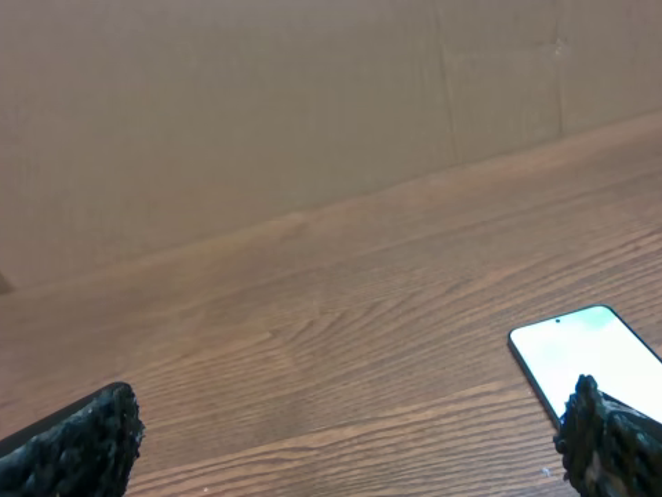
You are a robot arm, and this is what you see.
Quick one: depth of the surface at x=468, y=446?
about 25.9 cm
Quick one: depth of the surface at x=151, y=441?
about 34.1 cm
Quick one: depth of the surface at x=235, y=35?
about 53.5 cm
Quick one: depth of the surface at x=6, y=286?
about 67.7 cm
Quick one: depth of the surface at x=31, y=209?
about 62.4 cm
Quick one: depth of the surface at x=640, y=250?
about 35.6 cm
